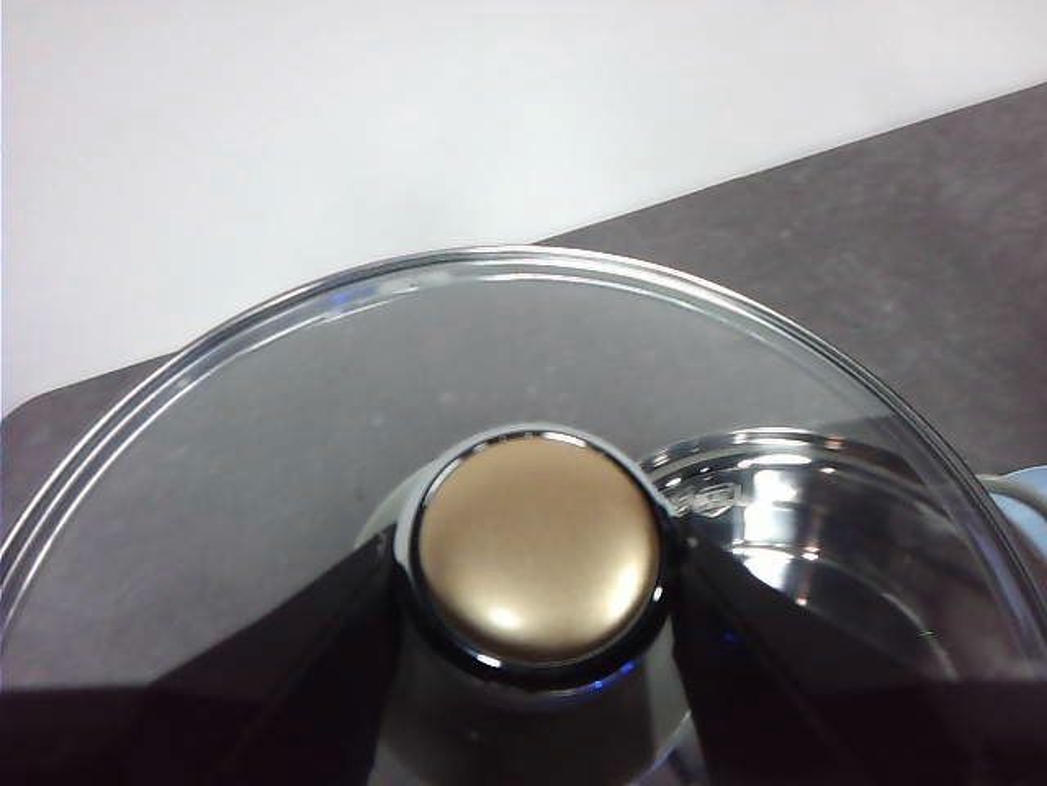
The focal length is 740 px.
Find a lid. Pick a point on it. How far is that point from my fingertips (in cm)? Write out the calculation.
Where the fingertips would meet: pixel (535, 544), depth ≈ 13.3 cm
Lid: pixel (475, 514), depth ≈ 10.9 cm
Ahead = object depth − fingertip depth = 10.9 − 13.3 = -2.4 cm
Right of the fingertips ≈ -0.9 cm
Down from the fingertips ≈ -0.9 cm
Straight-line distance = √(ahead² + right² + down²) = √((-2.4)² + (-0.9)² + (-0.9)²) = 2.7 cm
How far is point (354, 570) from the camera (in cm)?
10.9
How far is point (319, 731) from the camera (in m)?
0.09
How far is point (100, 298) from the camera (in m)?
0.73
